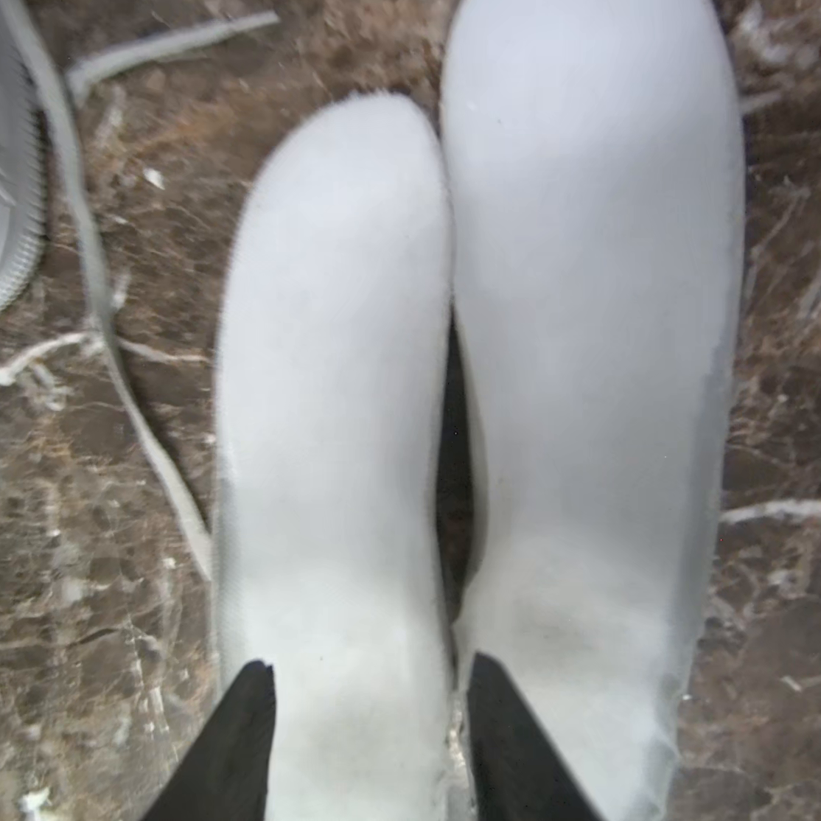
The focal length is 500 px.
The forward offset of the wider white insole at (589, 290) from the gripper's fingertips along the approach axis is 0.07 meters.
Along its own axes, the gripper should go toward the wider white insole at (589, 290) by 0.06 meters right and 0.05 meters up.
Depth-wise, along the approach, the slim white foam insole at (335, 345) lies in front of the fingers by 0.09 meters.
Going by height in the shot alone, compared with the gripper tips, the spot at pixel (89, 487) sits higher.
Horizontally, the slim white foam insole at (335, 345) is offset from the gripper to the left.
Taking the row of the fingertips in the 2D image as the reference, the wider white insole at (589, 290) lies above it.
